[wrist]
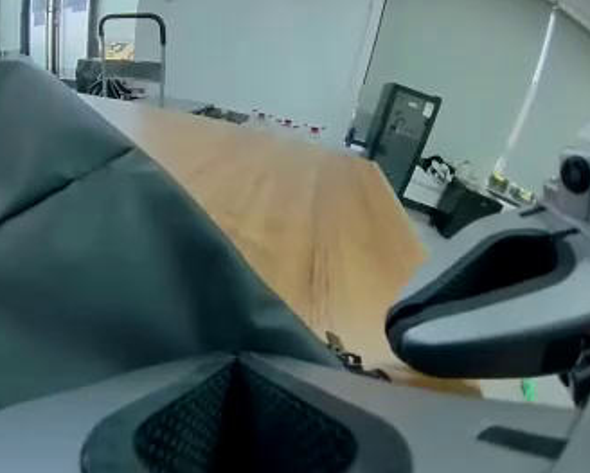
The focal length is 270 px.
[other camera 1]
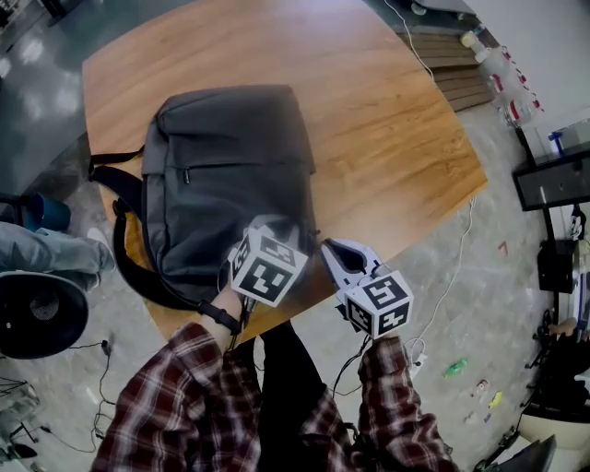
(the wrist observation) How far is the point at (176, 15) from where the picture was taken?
Approx. 2.03 metres.
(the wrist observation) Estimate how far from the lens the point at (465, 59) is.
Approx. 2.26 metres.
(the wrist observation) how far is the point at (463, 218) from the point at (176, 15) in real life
Approx. 3.40 metres.
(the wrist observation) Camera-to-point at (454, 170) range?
Approx. 2.71 metres.
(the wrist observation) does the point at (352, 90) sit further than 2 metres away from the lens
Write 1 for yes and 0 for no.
1
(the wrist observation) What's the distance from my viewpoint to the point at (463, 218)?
Approx. 2.48 metres.
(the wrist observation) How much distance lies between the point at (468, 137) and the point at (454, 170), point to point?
Approx. 0.39 metres.
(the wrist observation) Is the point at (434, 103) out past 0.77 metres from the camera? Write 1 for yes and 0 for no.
1
